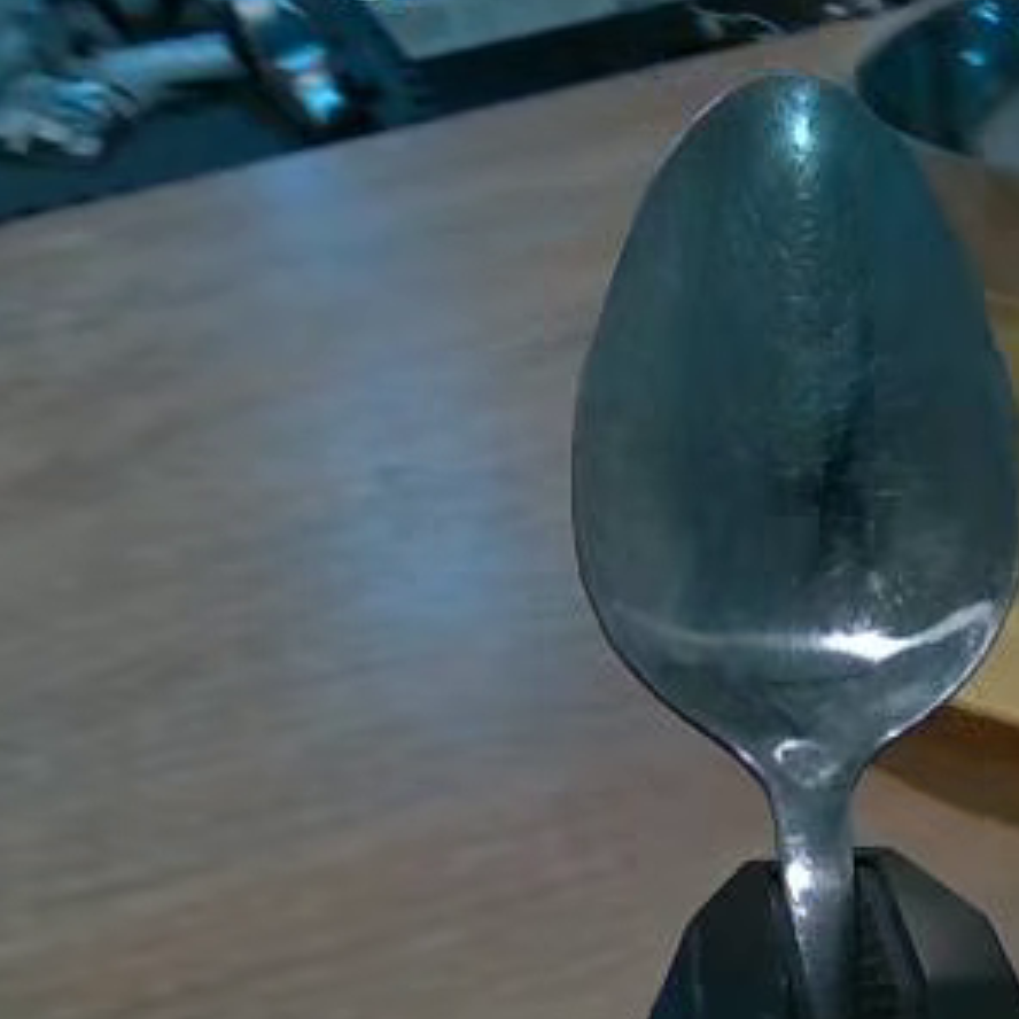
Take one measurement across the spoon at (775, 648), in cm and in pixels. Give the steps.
Actual size ≈ 3.2 cm
Edges: (617, 648), (986, 648)
Size in pixels = 986 - 617 = 369 px
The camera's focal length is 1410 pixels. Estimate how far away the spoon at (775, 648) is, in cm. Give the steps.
Distance = focal length · actual size / size in pixels = 1410 · 3.2 / 369 = 12.2 cm
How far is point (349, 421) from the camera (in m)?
0.353
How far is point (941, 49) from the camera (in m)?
0.254
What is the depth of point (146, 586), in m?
0.298
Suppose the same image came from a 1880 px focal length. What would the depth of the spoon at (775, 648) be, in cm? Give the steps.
Distance = focal length · actual size / size in pixels = 1880 · 3.2 / 369 = 16.3 cm
